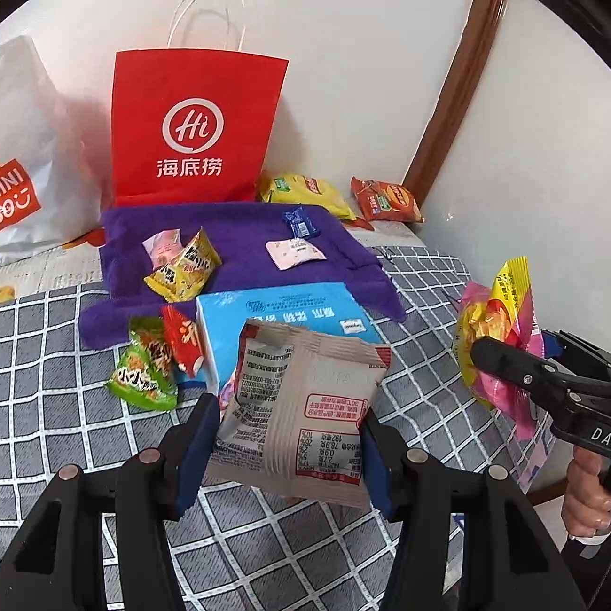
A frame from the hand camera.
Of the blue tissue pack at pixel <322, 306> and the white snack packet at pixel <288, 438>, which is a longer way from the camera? blue tissue pack
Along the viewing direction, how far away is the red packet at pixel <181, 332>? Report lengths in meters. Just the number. 0.206
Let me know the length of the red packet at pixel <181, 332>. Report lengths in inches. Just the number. 2.2
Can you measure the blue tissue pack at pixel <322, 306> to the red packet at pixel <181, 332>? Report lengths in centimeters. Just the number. 13.0
